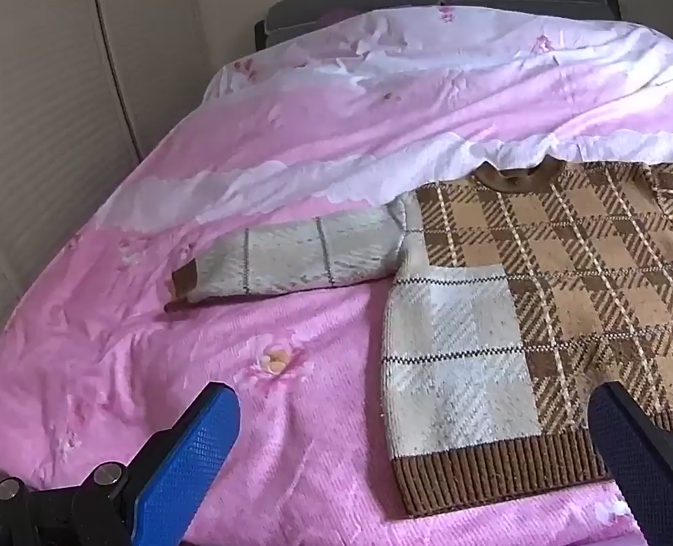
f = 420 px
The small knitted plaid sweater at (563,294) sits 36.3 cm from the camera.
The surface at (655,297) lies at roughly 32.9 cm from the camera.
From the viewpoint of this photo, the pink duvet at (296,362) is 38.5 cm away.
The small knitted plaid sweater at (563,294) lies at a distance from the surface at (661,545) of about 34.8 cm.
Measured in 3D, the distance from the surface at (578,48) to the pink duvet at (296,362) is 88.5 cm.
